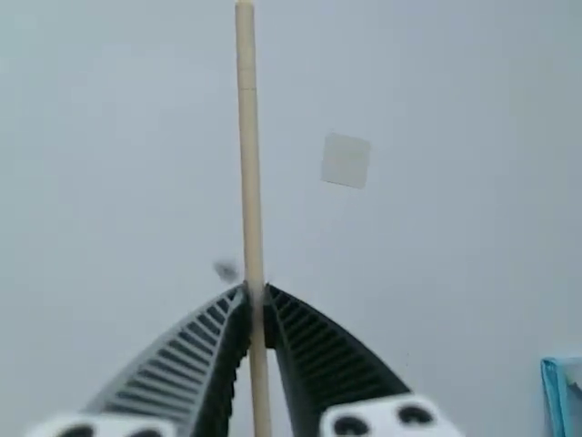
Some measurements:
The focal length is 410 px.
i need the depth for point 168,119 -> 39.1 cm
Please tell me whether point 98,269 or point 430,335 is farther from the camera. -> point 430,335
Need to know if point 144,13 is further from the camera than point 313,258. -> no
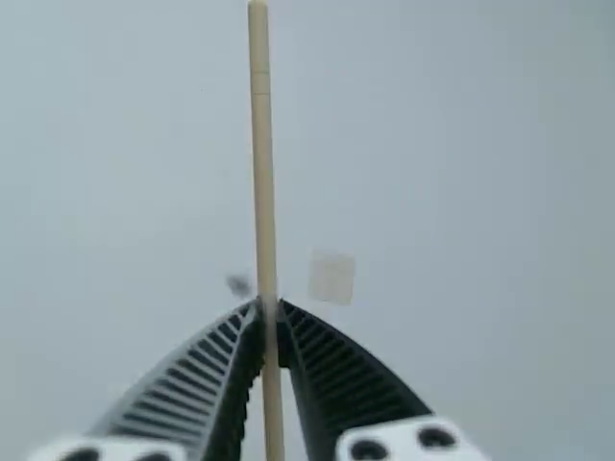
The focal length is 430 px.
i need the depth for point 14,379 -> 39.7 cm
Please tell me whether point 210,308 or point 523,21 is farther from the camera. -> point 523,21
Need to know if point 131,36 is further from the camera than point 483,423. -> no
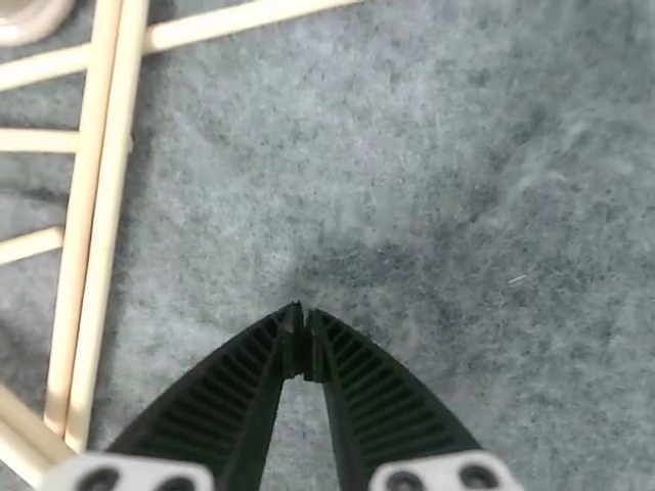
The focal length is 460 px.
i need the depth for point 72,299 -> 11.8 cm
